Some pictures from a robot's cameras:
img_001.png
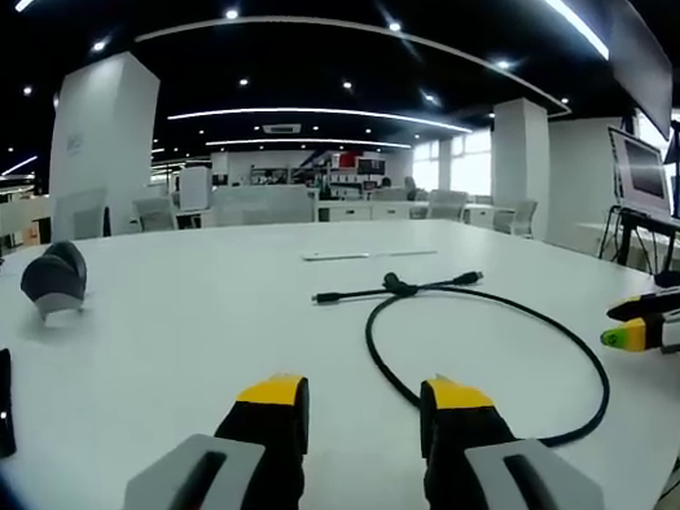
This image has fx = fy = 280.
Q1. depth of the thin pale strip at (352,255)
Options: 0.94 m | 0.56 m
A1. 0.56 m

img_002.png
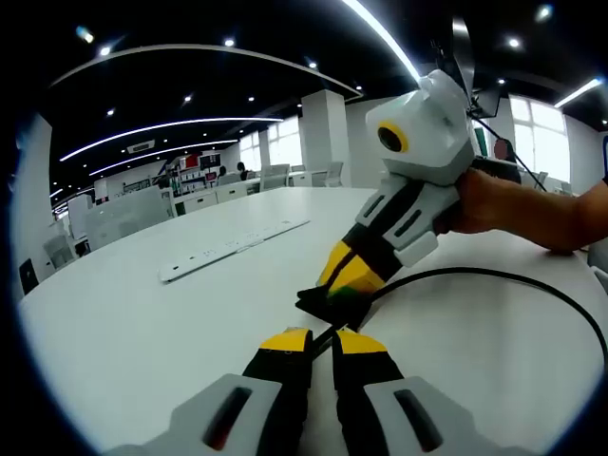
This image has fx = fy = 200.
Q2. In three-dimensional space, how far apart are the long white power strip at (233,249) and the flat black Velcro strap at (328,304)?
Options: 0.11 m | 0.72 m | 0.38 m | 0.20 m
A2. 0.20 m

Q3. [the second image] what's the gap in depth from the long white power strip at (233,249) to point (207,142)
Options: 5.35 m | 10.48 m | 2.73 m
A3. 5.35 m

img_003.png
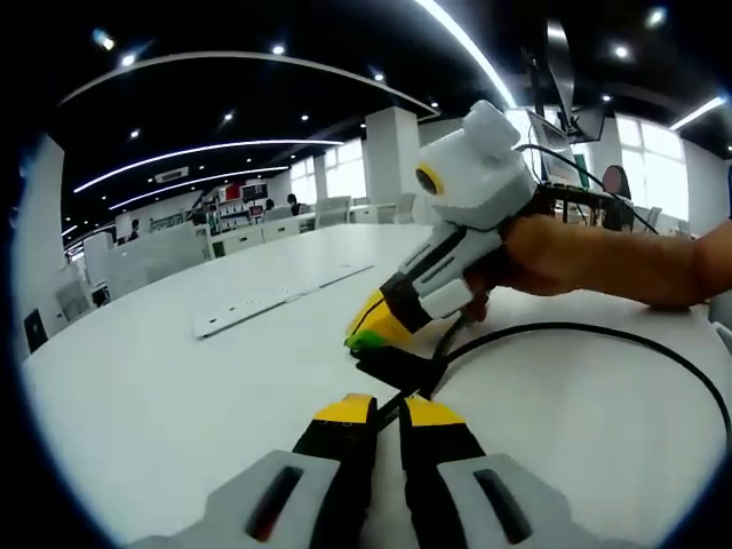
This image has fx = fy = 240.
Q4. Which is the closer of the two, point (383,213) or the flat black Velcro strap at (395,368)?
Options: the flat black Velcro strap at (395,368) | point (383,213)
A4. the flat black Velcro strap at (395,368)

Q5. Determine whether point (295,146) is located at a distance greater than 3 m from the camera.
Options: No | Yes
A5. Yes

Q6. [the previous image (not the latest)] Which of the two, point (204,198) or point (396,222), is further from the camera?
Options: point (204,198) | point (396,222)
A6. point (204,198)

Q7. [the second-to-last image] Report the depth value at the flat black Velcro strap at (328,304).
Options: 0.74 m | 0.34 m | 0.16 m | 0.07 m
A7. 0.16 m

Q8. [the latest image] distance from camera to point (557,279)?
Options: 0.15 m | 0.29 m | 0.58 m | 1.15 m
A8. 0.15 m

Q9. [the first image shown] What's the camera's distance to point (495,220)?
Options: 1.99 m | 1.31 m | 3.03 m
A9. 3.03 m

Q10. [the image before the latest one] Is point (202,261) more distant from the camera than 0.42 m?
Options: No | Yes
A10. No

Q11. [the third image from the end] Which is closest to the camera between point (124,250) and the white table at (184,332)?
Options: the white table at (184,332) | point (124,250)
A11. the white table at (184,332)

